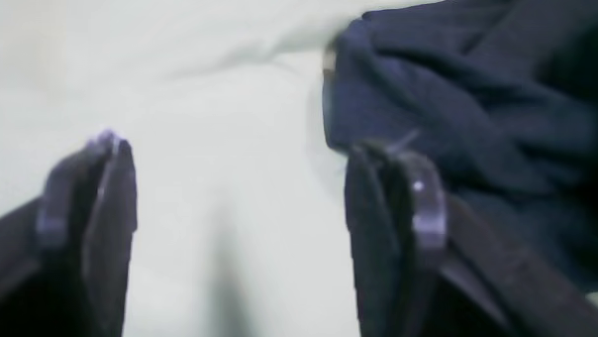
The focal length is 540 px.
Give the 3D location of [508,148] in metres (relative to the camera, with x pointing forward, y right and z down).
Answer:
(0.252, 0.093, -0.008)

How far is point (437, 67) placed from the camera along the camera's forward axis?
253mm

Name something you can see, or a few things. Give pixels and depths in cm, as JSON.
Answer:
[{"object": "shirt", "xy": [544, 112], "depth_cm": 25.9}]

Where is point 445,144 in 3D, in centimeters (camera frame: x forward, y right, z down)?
(24.5, 6.3, -1.0)

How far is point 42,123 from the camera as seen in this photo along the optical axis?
0.659ft

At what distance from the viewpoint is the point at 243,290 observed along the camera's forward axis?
0.208 meters

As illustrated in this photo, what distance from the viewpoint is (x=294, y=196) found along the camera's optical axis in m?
0.231

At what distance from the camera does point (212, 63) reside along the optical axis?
239 mm

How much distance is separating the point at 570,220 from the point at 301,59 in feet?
0.478

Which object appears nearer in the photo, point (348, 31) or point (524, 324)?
point (524, 324)

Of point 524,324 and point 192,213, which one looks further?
point 192,213

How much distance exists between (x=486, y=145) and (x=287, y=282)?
0.109 metres

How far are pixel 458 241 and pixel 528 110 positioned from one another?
202 mm

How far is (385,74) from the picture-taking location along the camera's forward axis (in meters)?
0.244

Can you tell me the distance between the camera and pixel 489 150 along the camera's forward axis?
249 millimetres

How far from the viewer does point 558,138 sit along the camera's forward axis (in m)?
0.256

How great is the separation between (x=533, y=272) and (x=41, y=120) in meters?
0.185
